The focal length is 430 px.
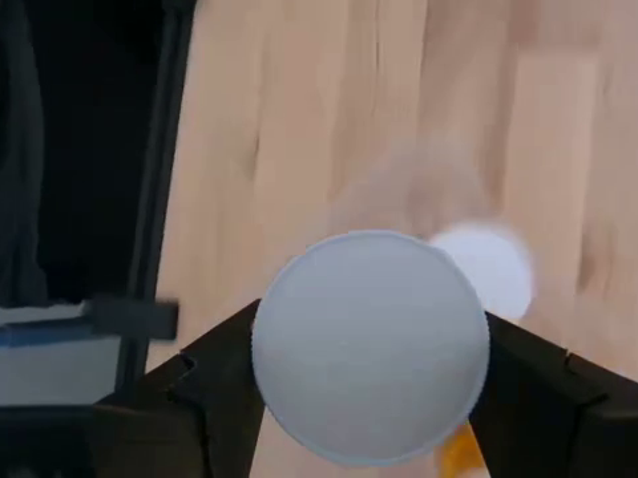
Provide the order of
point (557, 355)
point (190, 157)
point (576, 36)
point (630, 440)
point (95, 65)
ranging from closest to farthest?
point (630, 440) < point (557, 355) < point (576, 36) < point (190, 157) < point (95, 65)

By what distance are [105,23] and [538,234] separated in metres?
0.312

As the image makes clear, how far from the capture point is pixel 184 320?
0.872 ft

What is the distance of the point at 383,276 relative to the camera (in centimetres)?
9.0

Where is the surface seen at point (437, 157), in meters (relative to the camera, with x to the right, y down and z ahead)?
(0.067, -0.046, 0.241)

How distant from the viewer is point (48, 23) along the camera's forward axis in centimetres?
32.0

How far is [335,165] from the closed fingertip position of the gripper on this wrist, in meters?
0.157

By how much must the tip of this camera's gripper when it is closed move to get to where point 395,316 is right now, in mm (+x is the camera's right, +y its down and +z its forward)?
(4, -4, -21)

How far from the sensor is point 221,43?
27.7cm

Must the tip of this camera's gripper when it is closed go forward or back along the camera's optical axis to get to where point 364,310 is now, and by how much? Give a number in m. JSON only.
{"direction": "back", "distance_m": 0.020}

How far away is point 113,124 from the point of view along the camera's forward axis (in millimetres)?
292

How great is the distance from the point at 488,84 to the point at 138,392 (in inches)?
9.44

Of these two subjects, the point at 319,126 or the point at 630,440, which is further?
the point at 319,126

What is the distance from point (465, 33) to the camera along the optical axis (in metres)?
0.243

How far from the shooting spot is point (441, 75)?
0.244 meters

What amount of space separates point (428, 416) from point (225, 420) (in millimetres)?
41

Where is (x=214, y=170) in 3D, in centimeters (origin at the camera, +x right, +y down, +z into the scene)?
(-6.5, -4.3, 27.0)

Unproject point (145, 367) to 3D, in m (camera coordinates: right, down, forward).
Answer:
(-0.109, 0.080, 0.269)

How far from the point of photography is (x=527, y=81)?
0.233m

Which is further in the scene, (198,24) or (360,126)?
(198,24)

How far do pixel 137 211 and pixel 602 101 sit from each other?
0.278 meters

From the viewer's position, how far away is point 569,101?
0.747 ft

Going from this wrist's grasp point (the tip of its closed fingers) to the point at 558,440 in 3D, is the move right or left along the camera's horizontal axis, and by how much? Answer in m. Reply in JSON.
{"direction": "right", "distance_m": 0.024}

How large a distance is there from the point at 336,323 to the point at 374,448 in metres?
0.025

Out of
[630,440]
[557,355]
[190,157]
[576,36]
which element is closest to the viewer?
[630,440]

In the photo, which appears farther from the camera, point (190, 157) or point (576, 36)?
point (190, 157)

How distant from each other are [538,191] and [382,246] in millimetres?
174
